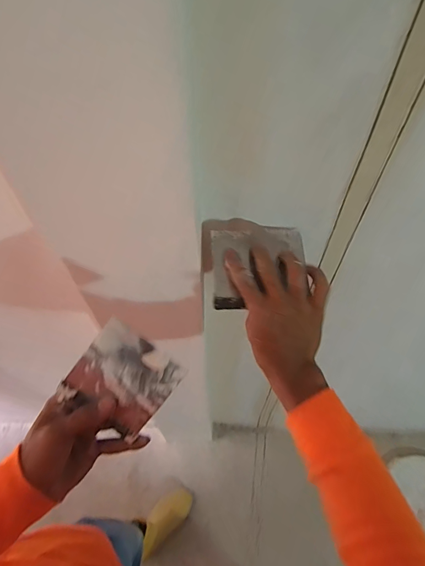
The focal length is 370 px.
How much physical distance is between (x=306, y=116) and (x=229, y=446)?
1.287 metres

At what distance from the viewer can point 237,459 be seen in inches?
54.30

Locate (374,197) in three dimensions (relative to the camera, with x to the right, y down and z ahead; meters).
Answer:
(0.190, -0.101, 0.442)

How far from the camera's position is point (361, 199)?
17.58 inches

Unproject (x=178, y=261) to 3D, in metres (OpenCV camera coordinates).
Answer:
(-0.047, -0.031, 0.519)

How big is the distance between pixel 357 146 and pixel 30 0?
552 mm

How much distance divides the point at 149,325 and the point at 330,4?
0.408 meters

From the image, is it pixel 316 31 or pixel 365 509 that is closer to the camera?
pixel 316 31

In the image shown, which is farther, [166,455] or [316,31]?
[166,455]

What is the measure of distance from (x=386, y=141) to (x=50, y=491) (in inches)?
19.52

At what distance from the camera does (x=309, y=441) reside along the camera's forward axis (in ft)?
1.333

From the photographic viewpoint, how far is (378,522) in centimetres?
36.1

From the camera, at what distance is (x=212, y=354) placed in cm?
143.8

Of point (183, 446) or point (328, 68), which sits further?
point (183, 446)

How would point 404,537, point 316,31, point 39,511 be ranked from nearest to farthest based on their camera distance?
1. point 316,31
2. point 404,537
3. point 39,511

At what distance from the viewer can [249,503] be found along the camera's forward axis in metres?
1.338

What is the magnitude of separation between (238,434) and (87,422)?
1.118m

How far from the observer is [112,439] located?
416 millimetres

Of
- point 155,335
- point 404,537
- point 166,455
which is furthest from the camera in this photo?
point 166,455

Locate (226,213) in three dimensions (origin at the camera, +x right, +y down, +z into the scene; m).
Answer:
(0.018, -0.091, 0.483)

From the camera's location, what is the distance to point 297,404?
16.28 inches

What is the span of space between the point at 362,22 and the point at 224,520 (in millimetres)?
1471

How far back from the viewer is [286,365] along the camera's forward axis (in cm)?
42.3
